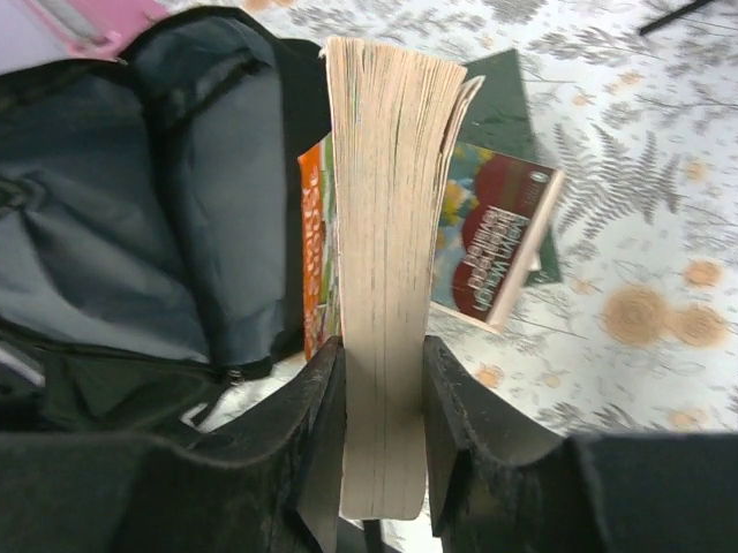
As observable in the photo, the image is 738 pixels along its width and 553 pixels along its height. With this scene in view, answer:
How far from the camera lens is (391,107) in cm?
12.4

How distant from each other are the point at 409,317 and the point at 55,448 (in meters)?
0.102

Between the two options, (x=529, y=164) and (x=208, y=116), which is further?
(x=208, y=116)

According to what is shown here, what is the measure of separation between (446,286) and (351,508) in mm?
247

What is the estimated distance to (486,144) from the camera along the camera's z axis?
0.421 metres

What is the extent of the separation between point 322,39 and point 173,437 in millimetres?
437

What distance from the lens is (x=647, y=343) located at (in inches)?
13.94

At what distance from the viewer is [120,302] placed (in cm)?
39.3

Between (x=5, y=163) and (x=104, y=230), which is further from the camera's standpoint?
(x=104, y=230)

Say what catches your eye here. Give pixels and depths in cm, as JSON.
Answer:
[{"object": "red cover", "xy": [494, 242], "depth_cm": 36.6}, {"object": "bag", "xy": [125, 209], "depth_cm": 42.9}, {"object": "paperback", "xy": [391, 229], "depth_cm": 12.7}]

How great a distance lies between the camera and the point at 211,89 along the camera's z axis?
468mm

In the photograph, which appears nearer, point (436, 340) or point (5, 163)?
point (436, 340)

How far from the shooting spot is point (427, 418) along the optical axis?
0.118 m

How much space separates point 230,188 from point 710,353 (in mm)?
408

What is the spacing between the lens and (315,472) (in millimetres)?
79

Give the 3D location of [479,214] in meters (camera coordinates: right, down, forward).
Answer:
(0.084, -0.047, 0.375)

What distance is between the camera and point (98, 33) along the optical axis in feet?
1.824

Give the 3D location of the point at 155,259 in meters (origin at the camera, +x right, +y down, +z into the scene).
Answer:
(-0.185, -0.014, 0.439)
